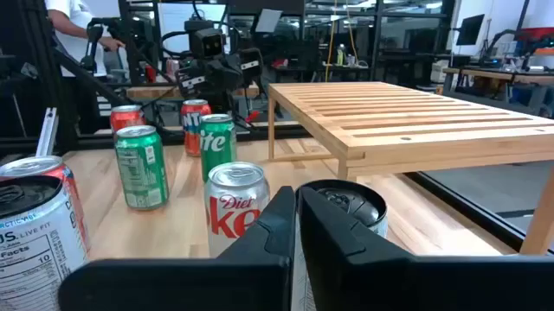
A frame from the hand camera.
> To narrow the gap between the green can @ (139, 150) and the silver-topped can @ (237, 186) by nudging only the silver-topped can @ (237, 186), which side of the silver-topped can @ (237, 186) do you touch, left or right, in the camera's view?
right
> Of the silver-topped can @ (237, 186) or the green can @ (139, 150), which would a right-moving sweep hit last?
the silver-topped can
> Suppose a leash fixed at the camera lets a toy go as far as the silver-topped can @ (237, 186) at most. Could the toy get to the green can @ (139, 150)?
no
